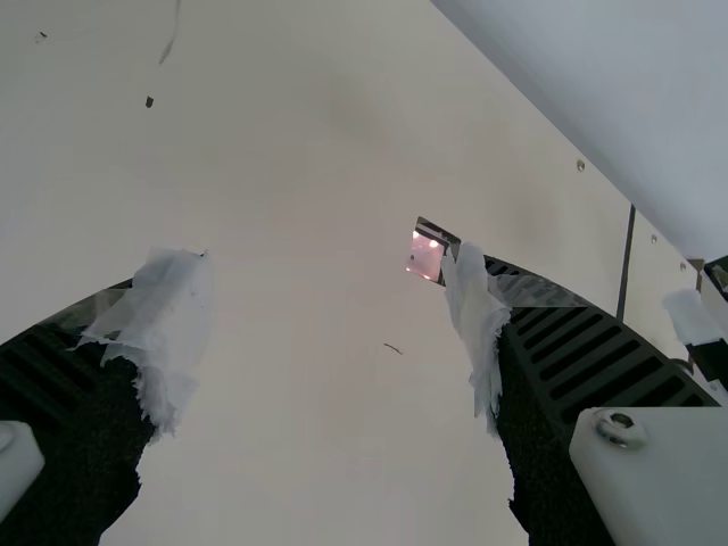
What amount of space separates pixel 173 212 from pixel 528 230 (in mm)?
377

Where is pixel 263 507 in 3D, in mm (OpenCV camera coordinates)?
(-70, 168, 306)

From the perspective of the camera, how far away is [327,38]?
338 millimetres

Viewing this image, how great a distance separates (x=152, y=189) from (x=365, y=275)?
0.556 feet

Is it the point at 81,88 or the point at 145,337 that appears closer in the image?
the point at 145,337

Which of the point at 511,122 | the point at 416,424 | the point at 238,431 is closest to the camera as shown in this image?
the point at 238,431

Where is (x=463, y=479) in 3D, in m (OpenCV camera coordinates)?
(0.096, 0.206, 0.426)

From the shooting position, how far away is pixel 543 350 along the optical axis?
0.09m

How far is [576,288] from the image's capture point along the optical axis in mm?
559

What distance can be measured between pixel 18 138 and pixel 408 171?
0.27 meters

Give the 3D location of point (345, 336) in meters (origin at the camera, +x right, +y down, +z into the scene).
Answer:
(-0.015, 0.055, 0.349)

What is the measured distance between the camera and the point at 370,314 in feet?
1.20

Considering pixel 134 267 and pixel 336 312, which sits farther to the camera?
pixel 336 312

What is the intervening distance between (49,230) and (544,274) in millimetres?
472

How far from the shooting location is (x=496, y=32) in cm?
47.1

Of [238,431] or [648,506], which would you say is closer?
[648,506]

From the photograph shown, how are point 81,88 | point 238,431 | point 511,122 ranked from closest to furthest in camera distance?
point 81,88 < point 238,431 < point 511,122

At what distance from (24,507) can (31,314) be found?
0.21m

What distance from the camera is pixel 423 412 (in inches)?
15.65

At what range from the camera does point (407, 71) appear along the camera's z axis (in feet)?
1.27

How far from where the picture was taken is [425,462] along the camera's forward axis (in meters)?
0.40

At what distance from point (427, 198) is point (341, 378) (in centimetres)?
17.6

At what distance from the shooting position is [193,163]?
0.918 feet
